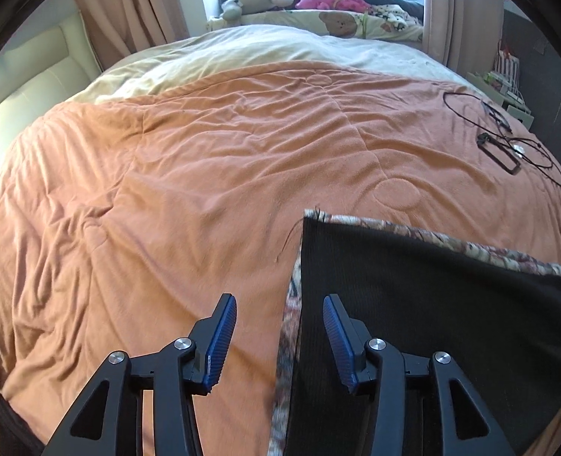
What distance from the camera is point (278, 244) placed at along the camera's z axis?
8.43 inches

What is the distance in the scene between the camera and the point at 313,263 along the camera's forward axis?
7.27 inches

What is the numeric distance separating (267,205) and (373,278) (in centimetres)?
12.5

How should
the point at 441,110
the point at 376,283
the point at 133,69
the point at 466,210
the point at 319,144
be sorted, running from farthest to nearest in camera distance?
1. the point at 133,69
2. the point at 441,110
3. the point at 319,144
4. the point at 466,210
5. the point at 376,283

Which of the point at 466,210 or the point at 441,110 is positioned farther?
the point at 441,110

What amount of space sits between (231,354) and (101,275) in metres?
0.172

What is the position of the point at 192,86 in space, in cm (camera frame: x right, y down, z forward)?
(-20.3, -33.3, 44.7)

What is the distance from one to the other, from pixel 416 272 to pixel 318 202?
0.396ft

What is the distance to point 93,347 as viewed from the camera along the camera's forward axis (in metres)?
0.165

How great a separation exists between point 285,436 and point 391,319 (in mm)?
122

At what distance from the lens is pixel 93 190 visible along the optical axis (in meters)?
0.299

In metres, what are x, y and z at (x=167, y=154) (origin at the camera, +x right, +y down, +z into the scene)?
(-0.179, -0.119, 0.330)

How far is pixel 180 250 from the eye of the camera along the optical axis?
21.2 centimetres

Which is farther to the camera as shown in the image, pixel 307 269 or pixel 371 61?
pixel 371 61

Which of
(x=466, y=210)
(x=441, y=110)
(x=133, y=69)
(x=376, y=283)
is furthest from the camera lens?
(x=133, y=69)

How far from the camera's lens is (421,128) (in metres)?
0.314

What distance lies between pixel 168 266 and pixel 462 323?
272 millimetres

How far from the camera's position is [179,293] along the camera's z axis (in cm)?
19.0

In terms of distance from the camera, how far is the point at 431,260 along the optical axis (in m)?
0.165

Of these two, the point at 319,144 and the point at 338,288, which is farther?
the point at 319,144

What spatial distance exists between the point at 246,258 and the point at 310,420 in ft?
0.480

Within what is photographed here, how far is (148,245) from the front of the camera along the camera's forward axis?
215mm

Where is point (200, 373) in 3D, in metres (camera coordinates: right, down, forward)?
(-0.026, 0.047, 0.063)
